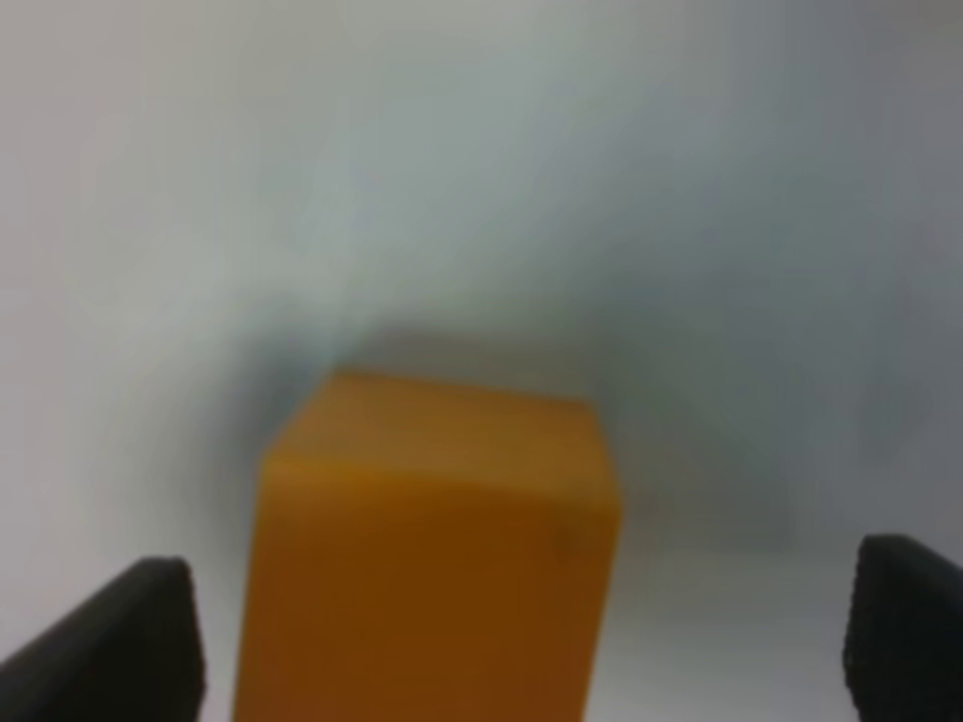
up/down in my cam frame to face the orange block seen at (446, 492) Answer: up
